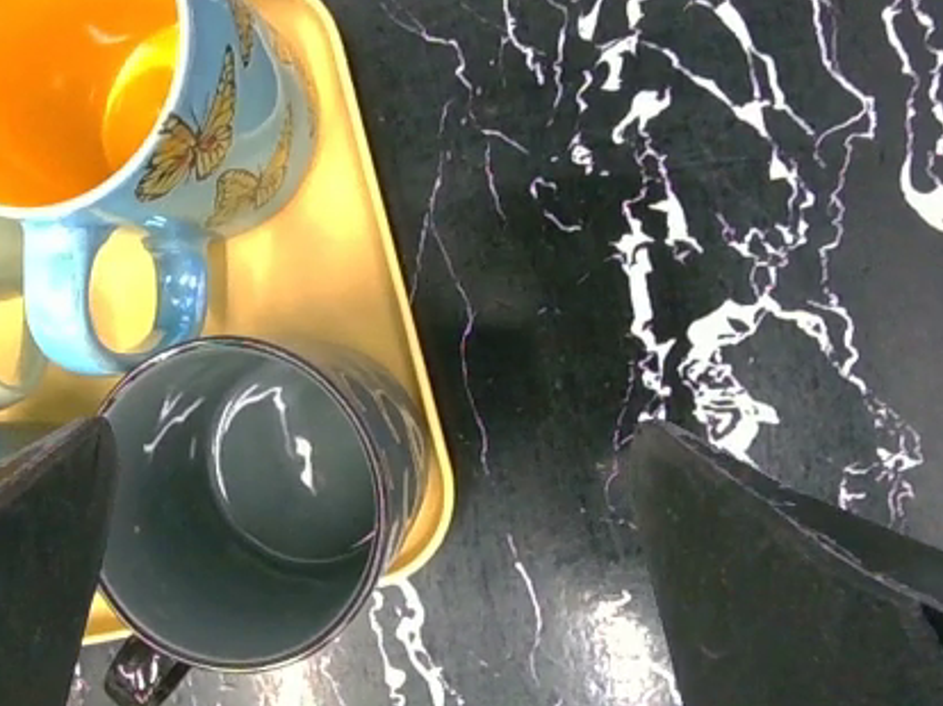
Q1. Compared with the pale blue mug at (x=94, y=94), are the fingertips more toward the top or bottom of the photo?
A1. The fingertips are nearer the bottom of the photo than the pale blue mug at (x=94, y=94).

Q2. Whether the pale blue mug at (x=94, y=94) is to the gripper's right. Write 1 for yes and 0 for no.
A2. 0

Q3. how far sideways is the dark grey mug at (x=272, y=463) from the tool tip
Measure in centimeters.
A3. The left/right gap between the gripper fingers and the dark grey mug at (x=272, y=463) measures 3.7 cm left.

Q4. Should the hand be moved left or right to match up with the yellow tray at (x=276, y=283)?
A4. To bring the tool in line with the yellow tray at (x=276, y=283), nudge it left.

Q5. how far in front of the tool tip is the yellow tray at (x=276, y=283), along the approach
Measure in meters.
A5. The gripper's remaining advance to be level with the yellow tray at (x=276, y=283) is 0.140 m.

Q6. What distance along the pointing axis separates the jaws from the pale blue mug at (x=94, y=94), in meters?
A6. In the gripper's forward direction, the gap from the tips to the pale blue mug at (x=94, y=94) measures 0.163 m.

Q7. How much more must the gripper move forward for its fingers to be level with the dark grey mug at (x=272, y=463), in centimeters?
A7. The dark grey mug at (x=272, y=463) lies ahead of the gripper tips, along the gripper axis, by 8.8 cm.

